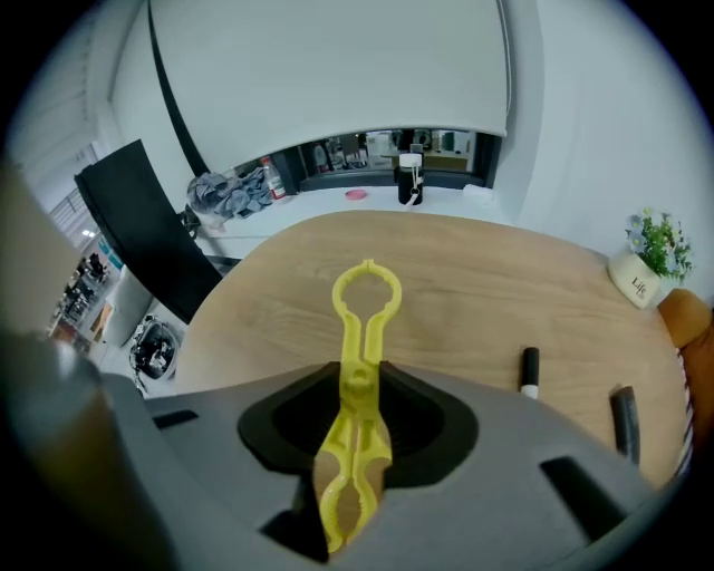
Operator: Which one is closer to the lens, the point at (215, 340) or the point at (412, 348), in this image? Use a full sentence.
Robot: Of the two, the point at (215, 340) and the point at (412, 348), the one nearest the camera is the point at (412, 348).
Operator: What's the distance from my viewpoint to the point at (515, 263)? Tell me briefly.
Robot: The point at (515, 263) is at a depth of 8.0 in.
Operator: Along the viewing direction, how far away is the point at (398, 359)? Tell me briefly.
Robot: The point at (398, 359) sits 5.8 in from the camera.
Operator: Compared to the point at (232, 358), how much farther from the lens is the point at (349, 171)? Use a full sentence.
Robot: From the camera, the point at (349, 171) is more distant than the point at (232, 358) by 24.3 in.
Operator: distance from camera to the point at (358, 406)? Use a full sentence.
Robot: Seen from the camera, the point at (358, 406) lies at a depth of 3.8 in.
